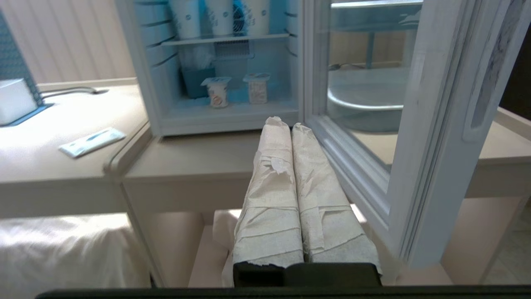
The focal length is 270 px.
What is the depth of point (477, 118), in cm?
21.1
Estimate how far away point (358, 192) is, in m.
0.365
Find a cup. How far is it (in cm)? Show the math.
Pixel: (220, 13)
Opposite edges: (208, 18), (233, 17)
Size in pixels = sqrt((233 - 208)^2 + (18 - 17)^2) = 25 px
Real size ≈ 5.9 cm
Distance from the camera = focal length * real size / size in pixels = 270 * 5.9 / 25 = 63.7 cm
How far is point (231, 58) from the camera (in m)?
0.747
